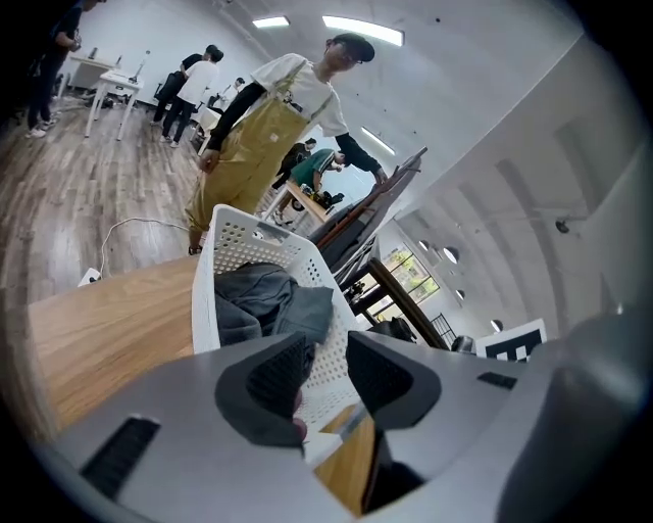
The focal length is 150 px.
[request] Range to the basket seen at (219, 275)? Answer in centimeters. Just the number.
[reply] 27.6
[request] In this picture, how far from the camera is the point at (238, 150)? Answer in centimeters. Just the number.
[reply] 55.2
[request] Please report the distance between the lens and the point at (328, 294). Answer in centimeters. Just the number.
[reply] 26.7
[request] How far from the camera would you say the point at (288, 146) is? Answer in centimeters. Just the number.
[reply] 67.7
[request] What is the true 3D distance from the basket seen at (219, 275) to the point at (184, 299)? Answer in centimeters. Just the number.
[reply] 10.4
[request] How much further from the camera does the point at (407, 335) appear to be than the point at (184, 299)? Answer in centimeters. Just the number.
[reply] 23.8
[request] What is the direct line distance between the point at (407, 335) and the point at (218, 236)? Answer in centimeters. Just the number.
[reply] 63.5
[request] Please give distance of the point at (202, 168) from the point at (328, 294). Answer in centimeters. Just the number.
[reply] 79.3
